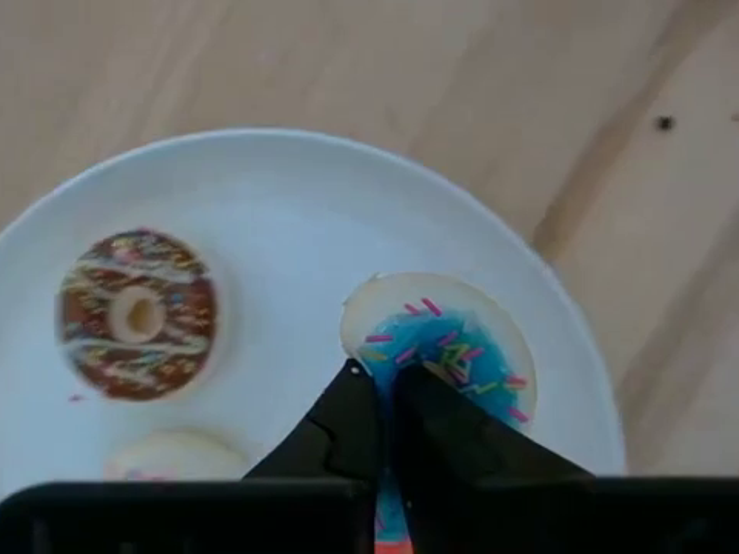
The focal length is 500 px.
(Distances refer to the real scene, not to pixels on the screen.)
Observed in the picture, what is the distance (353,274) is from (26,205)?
102 mm

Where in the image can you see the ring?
(416, 353)

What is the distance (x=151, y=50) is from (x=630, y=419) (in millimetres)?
185

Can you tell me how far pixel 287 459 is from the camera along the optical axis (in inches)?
2.41

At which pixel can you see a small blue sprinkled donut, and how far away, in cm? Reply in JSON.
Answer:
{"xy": [447, 342], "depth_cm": 10.2}

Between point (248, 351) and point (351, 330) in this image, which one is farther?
point (248, 351)

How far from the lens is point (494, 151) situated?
0.506 ft

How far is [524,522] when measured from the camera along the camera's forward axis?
4.7cm

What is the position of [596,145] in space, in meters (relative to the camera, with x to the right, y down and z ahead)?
(0.068, -0.040, 0.156)

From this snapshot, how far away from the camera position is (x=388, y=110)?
15.1cm

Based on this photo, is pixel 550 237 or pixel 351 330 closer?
pixel 351 330

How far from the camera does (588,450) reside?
0.452 ft

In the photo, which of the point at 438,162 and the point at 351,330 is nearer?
the point at 351,330

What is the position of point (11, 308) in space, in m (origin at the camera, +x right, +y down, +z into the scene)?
(-0.098, 0.009, 0.127)

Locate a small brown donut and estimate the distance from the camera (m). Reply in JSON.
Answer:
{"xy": [137, 314], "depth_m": 0.131}

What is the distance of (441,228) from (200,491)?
113 mm

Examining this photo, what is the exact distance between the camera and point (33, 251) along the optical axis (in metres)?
0.126

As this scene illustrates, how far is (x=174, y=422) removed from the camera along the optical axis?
0.140 meters

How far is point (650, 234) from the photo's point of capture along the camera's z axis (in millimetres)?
159

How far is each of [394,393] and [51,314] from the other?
0.100 meters
